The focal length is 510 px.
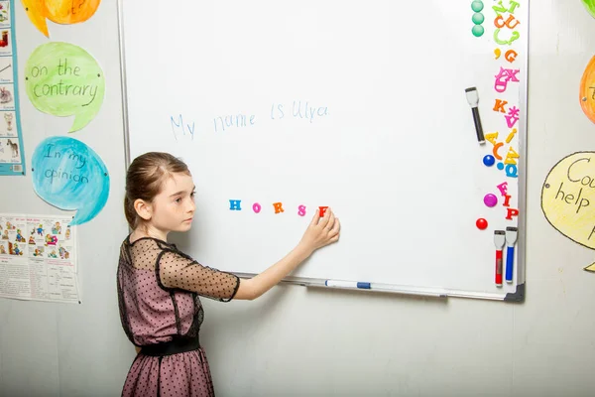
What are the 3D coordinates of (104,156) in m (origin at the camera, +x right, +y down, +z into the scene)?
(-0.62, -0.14, 1.66)

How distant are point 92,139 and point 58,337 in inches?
28.2

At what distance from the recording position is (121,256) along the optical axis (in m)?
1.38

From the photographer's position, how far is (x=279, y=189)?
4.83 feet

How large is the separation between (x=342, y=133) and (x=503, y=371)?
76 cm

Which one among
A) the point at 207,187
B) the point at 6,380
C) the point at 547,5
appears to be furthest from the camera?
the point at 6,380

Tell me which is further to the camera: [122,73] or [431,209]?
[122,73]

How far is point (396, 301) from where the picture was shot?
1.42 metres

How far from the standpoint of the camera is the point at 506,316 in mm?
1329

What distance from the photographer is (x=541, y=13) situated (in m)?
1.23

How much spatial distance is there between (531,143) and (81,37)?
4.50 ft

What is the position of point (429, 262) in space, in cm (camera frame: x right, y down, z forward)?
(35, 17, 136)

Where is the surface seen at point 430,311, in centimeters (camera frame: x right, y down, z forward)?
(36, 31, 140)

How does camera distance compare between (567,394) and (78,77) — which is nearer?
(567,394)

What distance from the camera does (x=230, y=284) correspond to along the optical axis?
4.25 ft

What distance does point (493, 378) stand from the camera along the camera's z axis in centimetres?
136

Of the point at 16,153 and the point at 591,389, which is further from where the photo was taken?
the point at 16,153

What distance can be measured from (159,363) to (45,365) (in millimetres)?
754

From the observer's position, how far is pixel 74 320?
1778 mm

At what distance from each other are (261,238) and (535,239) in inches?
29.1

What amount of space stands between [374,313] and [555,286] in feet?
1.55

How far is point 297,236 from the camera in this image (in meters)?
1.47

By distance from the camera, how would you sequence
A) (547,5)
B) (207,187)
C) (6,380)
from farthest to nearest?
(6,380)
(207,187)
(547,5)
